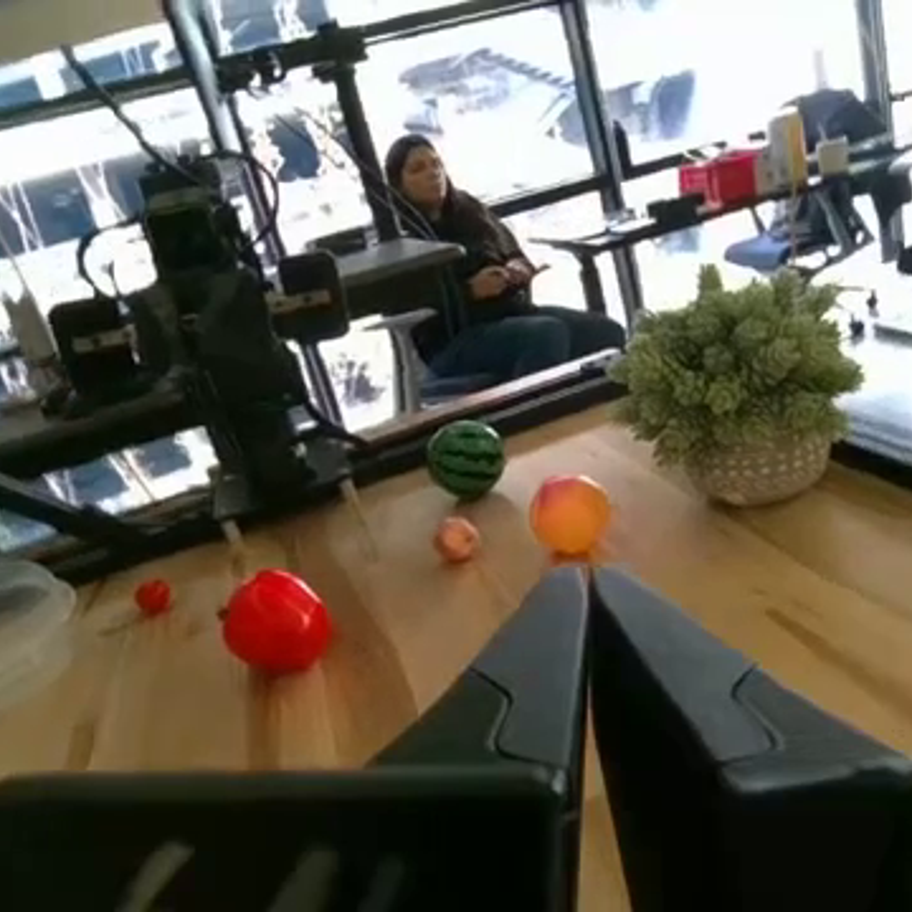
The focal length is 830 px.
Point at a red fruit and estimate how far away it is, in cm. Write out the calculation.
Location: (277, 619)
Endpoints: (239, 589), (312, 662)
Size in the image = √((312 - 239)² + (662 - 589)²) = 103 px
Physical size ≈ 6.0 cm
Depth = focal length × physical size / size in the image = 830 × 6.0 / 103 = 48.3 cm
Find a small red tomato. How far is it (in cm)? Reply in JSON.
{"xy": [153, 596], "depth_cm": 61.1}
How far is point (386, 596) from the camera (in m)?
0.541
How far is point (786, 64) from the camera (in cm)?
385.5
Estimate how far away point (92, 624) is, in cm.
61.7
